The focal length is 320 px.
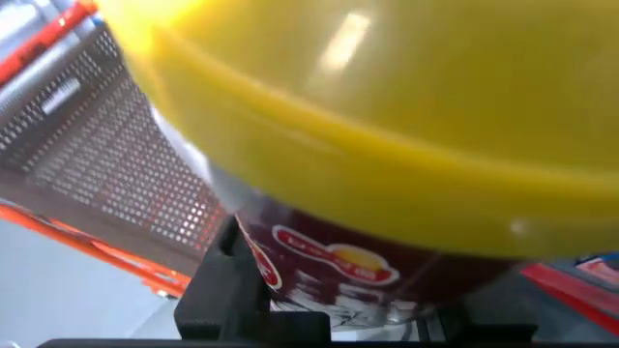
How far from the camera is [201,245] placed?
0.427 m

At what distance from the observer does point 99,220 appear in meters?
0.420

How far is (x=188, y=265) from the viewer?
0.385 meters

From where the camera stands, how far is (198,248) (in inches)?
16.58

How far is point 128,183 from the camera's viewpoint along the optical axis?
1.525ft

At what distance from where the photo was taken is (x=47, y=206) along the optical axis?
0.421m

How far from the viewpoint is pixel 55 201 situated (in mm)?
429
